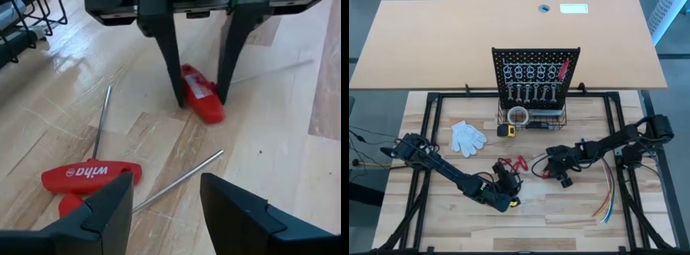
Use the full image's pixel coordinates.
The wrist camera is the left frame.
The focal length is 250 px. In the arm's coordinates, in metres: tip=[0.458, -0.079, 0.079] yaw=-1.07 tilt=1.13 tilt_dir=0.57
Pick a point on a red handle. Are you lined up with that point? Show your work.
Red handle: pixel (201, 94)
Where the gripper would land if it went straight down: (176, 243)
Error right in the picture: about 0.033 m
Error up in the picture: about 0.116 m
Picture right, in the arm's axes = (cos(yaw), sin(yaw)) = (cos(-1.07), sin(-1.07)) = (0.480, -0.877)
Picture up, in the arm's axes = (-sin(yaw), cos(yaw)) = (0.877, 0.480)
Move = error right * picture right + error up * picture up = 0.033 * (0.480, -0.877) + 0.116 * (0.877, 0.480) = (0.118, 0.027) m
New position = tip + move = (0.458, -0.079) + (0.118, 0.027) = (0.576, -0.052) m
Distance to move = sqrt(0.118^2 + 0.027^2) = 0.121 m
Lined up (within 0.02 m)? 0.121 >= 0.02, so no
